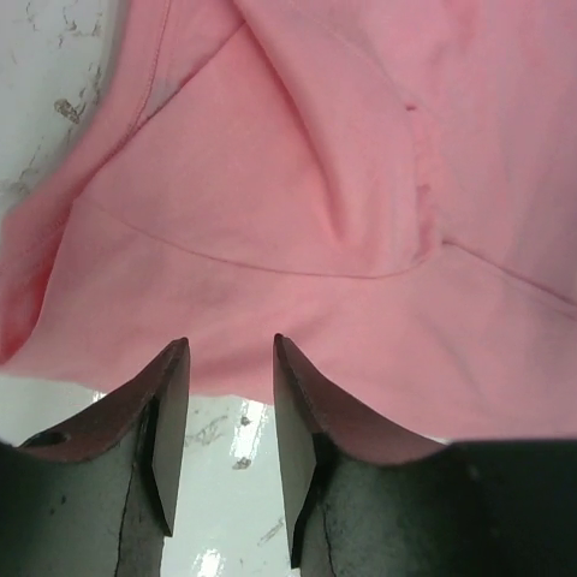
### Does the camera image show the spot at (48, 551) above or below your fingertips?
below

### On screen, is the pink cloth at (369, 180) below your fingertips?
no

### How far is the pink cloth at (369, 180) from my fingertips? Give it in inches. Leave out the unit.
4.9

